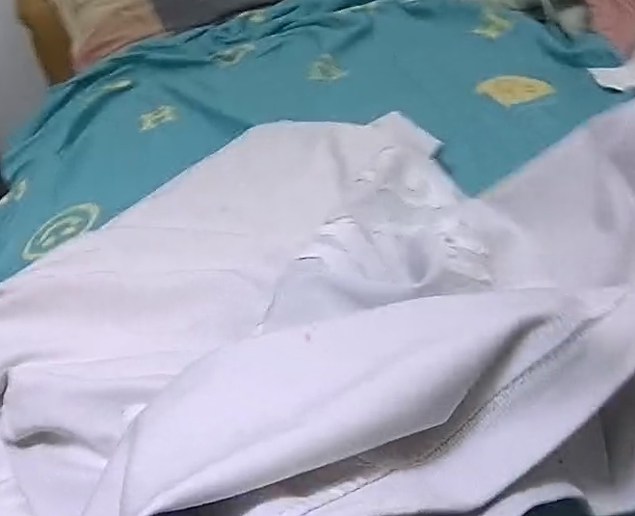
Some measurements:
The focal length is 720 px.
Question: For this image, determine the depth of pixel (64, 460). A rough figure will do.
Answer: 30 cm

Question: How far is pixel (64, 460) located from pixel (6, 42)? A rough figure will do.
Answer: 120 cm

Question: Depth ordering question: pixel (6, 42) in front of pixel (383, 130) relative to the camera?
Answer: No

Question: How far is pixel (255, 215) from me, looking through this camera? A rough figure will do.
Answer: 43 cm

